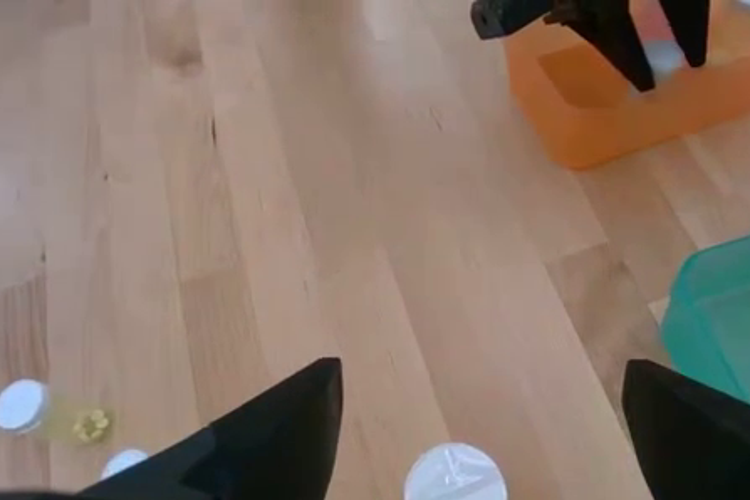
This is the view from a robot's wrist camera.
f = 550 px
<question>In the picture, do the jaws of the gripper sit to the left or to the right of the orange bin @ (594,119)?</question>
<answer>left</answer>
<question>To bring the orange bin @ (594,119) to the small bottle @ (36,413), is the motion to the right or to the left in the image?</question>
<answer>left</answer>
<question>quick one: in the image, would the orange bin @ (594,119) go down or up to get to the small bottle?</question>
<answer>down</answer>
